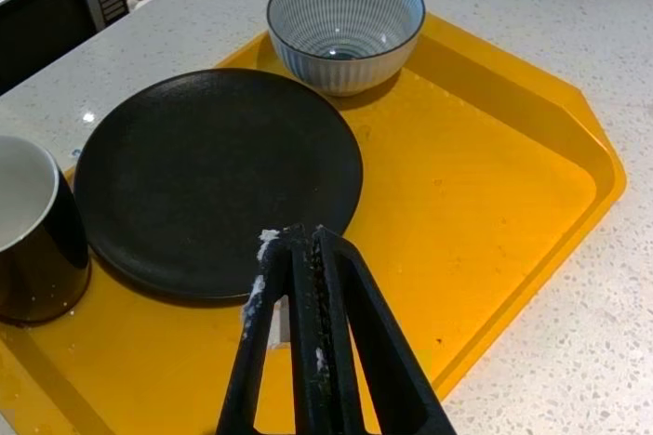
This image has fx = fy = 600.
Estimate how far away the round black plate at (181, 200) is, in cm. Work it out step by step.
Physical size ≈ 20.5 cm
Endpoints: (100, 255), (327, 103)
Size in the image = √((327 − 100)² + (255 − 103)²) = 273 px
Distance = focal length × physical size / size in the image = 600 × 20.5 / 273 = 45.1 cm
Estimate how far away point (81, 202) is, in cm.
41.3
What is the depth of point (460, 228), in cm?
41.3
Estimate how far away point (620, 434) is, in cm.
33.3
